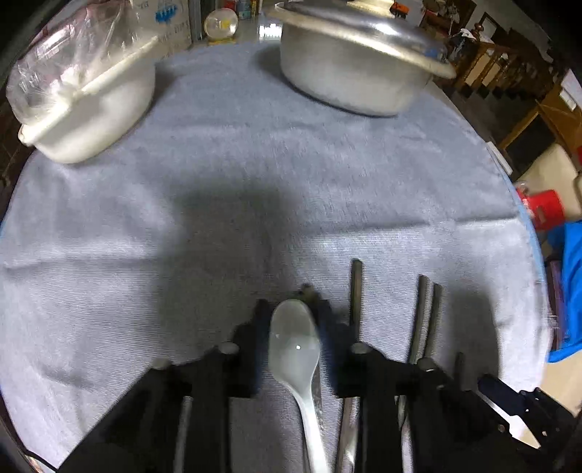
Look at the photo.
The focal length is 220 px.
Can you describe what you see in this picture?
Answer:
My dark gripper is over a table with a grey cloth, near a white spoon and some dark sticks like chopsticks, with a metal pot and a white bowl holding clear plastic at the far side.
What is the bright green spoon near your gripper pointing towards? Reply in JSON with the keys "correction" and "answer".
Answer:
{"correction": "The spoon is white, not bright green.", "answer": "Its bowl end points up towards the far side of the table."}
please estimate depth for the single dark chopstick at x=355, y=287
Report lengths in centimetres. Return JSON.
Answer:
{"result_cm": 13.8}
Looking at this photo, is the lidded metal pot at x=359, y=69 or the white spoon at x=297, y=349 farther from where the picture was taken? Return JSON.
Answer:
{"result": "lidded metal pot"}
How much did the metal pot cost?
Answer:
I can't tell what the pot cost from a photo.
